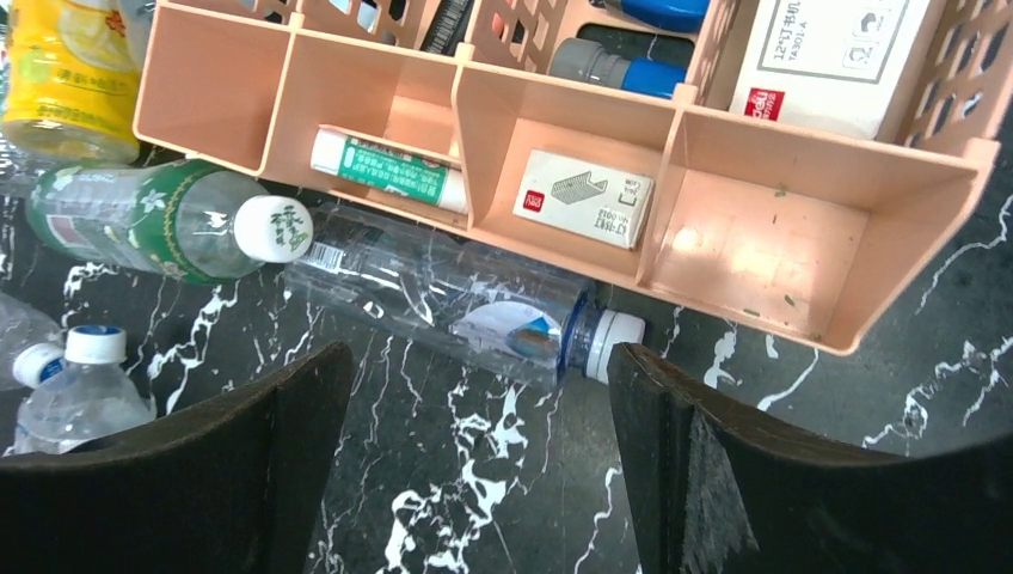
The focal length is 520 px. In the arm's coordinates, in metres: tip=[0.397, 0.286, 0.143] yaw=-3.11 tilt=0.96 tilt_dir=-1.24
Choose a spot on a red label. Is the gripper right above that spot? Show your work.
Red label: at (765, 101)
Spot straight below the gripper: (551, 336)
Error right in the image ≈ 0.085 m
Error up in the image ≈ 0.092 m
Image right, in the arm's axes = (cos(yaw), sin(yaw)) = (cos(-3.11), sin(-3.11)) = (-1.000, -0.032)
Image up, in the arm's axes = (-sin(yaw), cos(yaw)) = (0.032, -1.000)
Move = error right × image right + error up × image up = 0.085 × (-1.000, -0.032) + 0.092 × (0.032, -1.000) = (-0.082, -0.095) m
Goal = tip + move = (0.397, 0.286) + (-0.082, -0.095) = (0.315, 0.191) m
Length of the move = √((-0.082)² + (-0.095)²) = 0.125 m
Lined up (within 0.02 m)? 0.125 ≥ 0.02, so no
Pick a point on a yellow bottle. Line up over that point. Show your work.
Yellow bottle: at (75, 78)
Spot straight below the gripper: (551, 336)
Error right in the image ≈ -0.290 m
Error up in the image ≈ 0.150 m
Image right, in the arm's axes = (cos(yaw), sin(yaw)) = (cos(-3.11), sin(-3.11)) = (-1.000, -0.032)
Image up, in the arm's axes = (-sin(yaw), cos(yaw)) = (0.032, -1.000)
Move = error right × image right + error up × image up = -0.290 × (-1.000, -0.032) + 0.150 × (0.032, -1.000) = (0.295, -0.141) m
Goal = tip + move = (0.397, 0.286) + (0.295, -0.141) = (0.692, 0.145) m
Length of the move = √(0.295² + (-0.141)²) = 0.327 m
Lined up before the move (within 0.02 m)? 0.327 ≥ 0.02, so no
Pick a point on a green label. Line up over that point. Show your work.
Green label: at (378, 166)
Spot straight below the gripper: (551, 336)
Error right in the image ≈ -0.077 m
Error up in the image ≈ 0.076 m
Image right, in the arm's axes = (cos(yaw), sin(yaw)) = (cos(-3.11), sin(-3.11)) = (-1.000, -0.032)
Image up, in the arm's axes = (-sin(yaw), cos(yaw)) = (0.032, -1.000)
Move = error right × image right + error up × image up = -0.077 × (-1.000, -0.032) + 0.076 × (0.032, -1.000) = (0.079, -0.074) m
Goal = tip + move = (0.397, 0.286) + (0.079, -0.074) = (0.476, 0.212) m
Length of the move = √(0.079² + (-0.074)²) = 0.108 m
Lined up before the move (within 0.02 m)? 0.108 ≥ 0.02, so no
